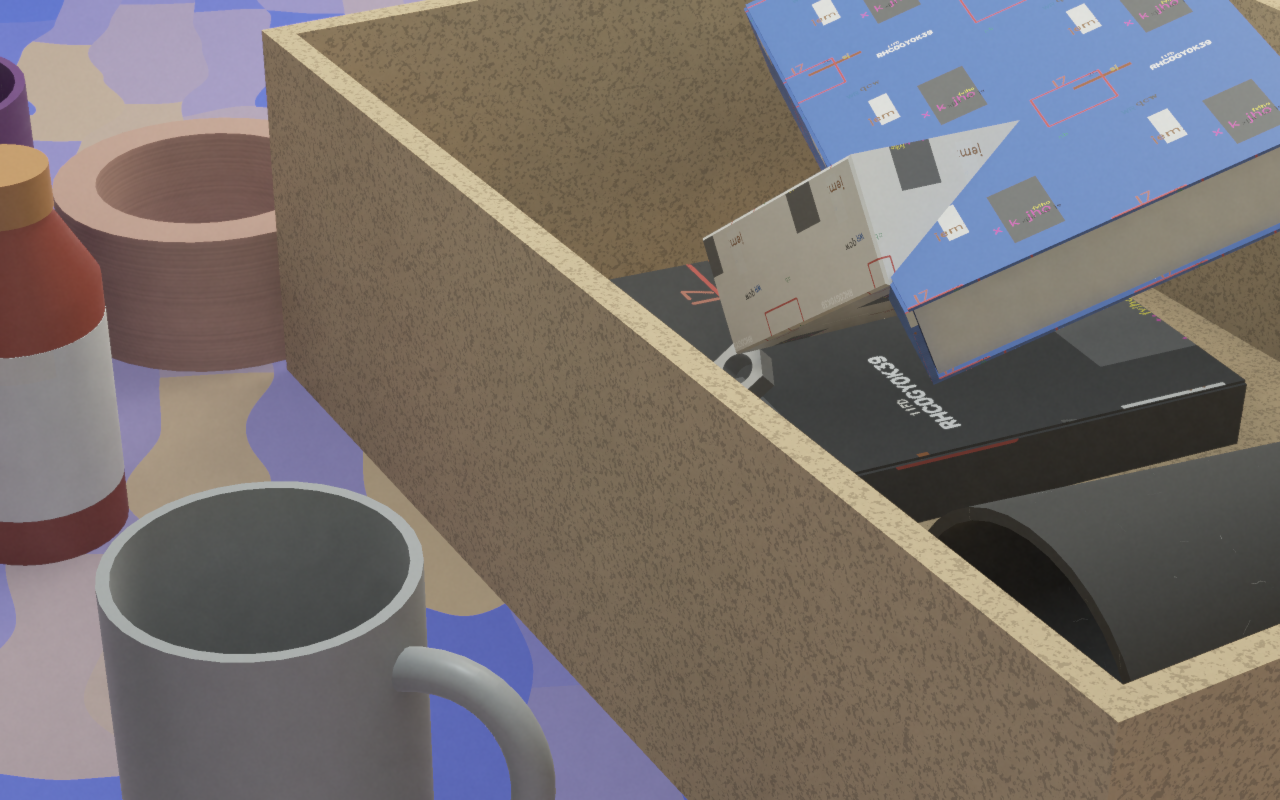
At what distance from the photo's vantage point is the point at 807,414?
2.270ft

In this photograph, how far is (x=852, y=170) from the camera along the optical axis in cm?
61.2

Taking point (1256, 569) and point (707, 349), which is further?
point (707, 349)

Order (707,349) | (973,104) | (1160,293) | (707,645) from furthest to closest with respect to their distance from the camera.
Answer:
1. (1160,293)
2. (707,349)
3. (973,104)
4. (707,645)

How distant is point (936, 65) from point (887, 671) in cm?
25.4

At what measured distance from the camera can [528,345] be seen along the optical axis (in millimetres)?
590

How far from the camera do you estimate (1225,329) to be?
2.596 ft

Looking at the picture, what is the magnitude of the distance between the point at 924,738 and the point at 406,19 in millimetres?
344

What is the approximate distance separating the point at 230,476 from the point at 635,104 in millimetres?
193

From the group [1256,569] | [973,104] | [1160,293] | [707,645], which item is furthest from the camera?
[1160,293]

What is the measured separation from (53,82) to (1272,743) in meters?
0.695

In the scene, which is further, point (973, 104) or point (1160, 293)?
point (1160, 293)

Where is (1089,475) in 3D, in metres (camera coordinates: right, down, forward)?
(0.138, 0.023, 0.703)

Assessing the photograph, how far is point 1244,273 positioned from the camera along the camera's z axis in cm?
77.6

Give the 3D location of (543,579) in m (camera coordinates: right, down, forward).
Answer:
(-0.026, 0.049, 0.620)

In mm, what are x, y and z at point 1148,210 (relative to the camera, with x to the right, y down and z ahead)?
(133, -50, 597)

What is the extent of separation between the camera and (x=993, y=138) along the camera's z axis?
0.633 meters

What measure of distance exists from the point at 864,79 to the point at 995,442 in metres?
0.115

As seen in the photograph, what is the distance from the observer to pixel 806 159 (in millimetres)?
832

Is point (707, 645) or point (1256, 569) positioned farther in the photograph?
point (707, 645)

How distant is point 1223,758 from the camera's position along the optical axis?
1.413 ft

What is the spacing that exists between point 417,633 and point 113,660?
0.217ft

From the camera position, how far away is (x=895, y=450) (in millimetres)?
674
